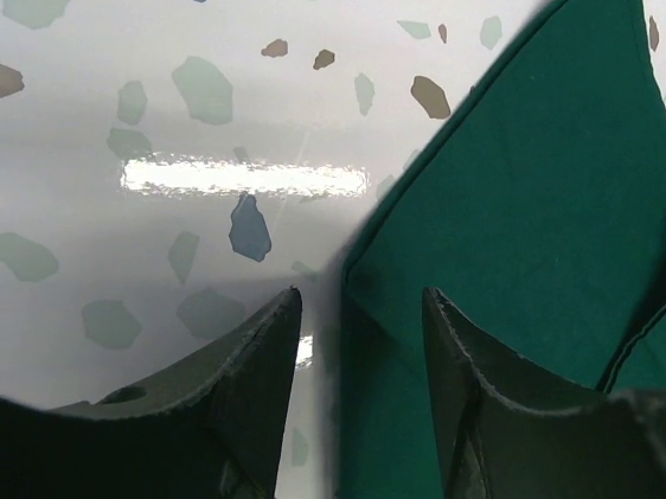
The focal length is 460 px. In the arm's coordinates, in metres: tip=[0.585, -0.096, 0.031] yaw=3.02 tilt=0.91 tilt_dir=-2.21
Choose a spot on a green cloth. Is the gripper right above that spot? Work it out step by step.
Green cloth: pixel (557, 209)
Going straight down, the gripper lands at: (341, 286)
Gap right in the picture ≈ 0.119 m
Gap up in the picture ≈ 0.023 m
Picture right, in the arm's axes = (cos(yaw), sin(yaw)) = (cos(3.02), sin(3.02)) = (-0.993, 0.121)
Picture up, in the arm's axes = (-sin(yaw), cos(yaw)) = (-0.121, -0.993)
Move = gap right · picture right + gap up · picture up = 0.119 · (-0.993, 0.121) + 0.023 · (-0.121, -0.993) = (-0.121, -0.008) m
Goal = tip + move = (0.585, -0.096) + (-0.121, -0.008) = (0.464, -0.104) m
Distance to move = √((-0.121)² + (-0.008)²) = 0.121 m
Lined up (within 0.02 m)? 0.121 ≥ 0.02, so no
